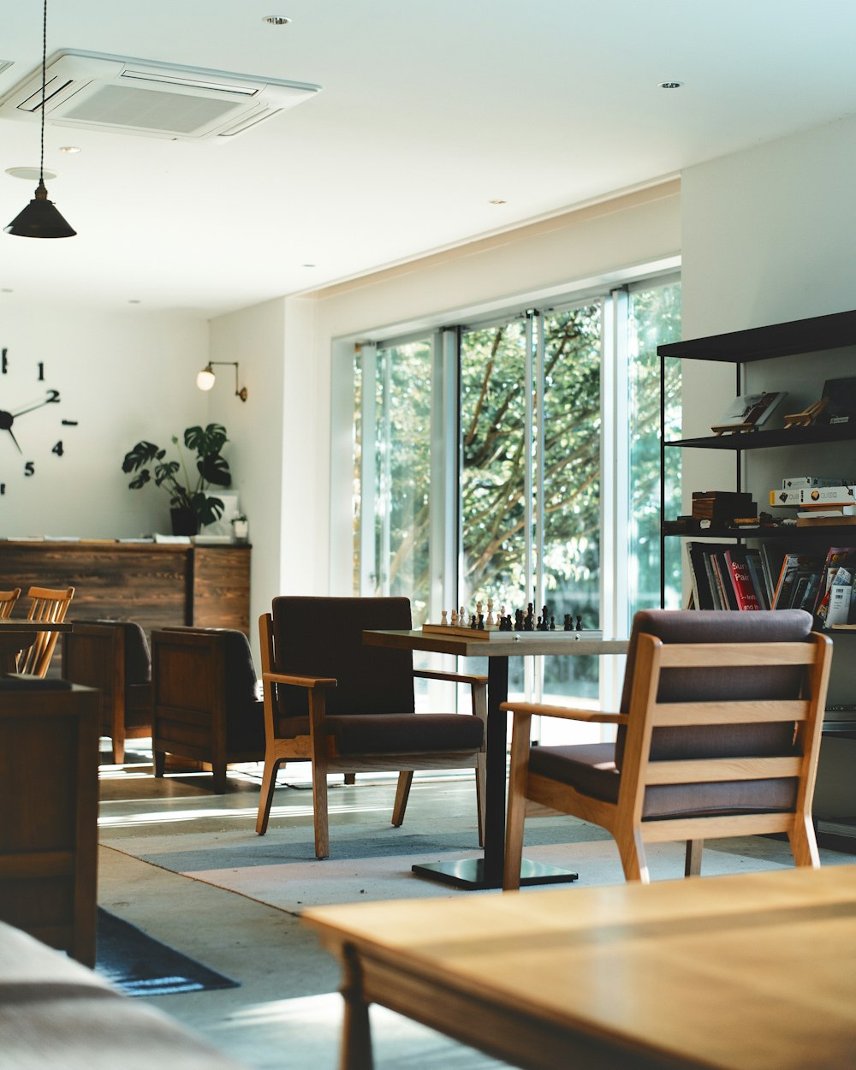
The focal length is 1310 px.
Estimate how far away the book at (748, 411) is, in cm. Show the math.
Opposite edges: (711, 429), (785, 394)
Physical size ≈ 35.0 cm
Size in the image = √((785 - 711)² + (429 - 394)²) = 82 px
Distance = focal length · physical size / size in the image = 1310 · 35.0 / 82 = 559.1 cm
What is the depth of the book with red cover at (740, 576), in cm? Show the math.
Opposite edges: (730, 548), (750, 610)
Physical size ≈ 26.9 cm
Size in the image = √((750 - 730)² + (610 - 548)²) = 65 px
Distance = focal length · physical size / size in the image = 1310 · 26.9 / 65 = 542.1 cm
